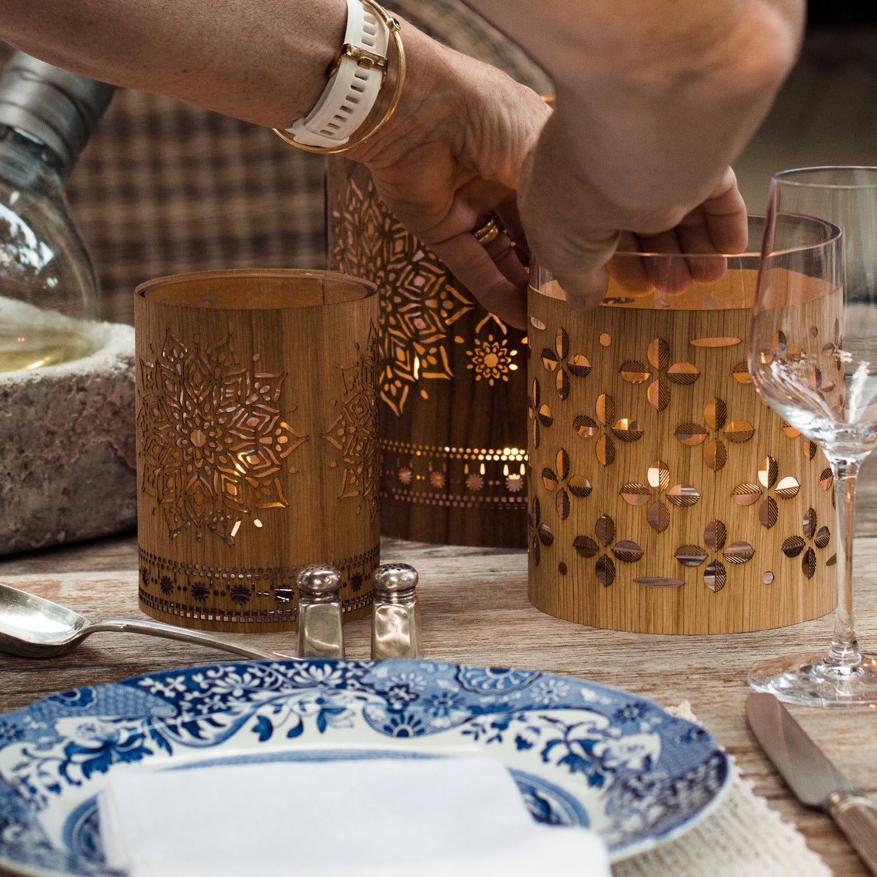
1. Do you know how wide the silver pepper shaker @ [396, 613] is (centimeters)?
Around 2.2cm
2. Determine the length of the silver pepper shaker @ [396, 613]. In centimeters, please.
Around 4.3cm
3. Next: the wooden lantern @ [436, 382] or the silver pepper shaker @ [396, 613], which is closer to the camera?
The silver pepper shaker
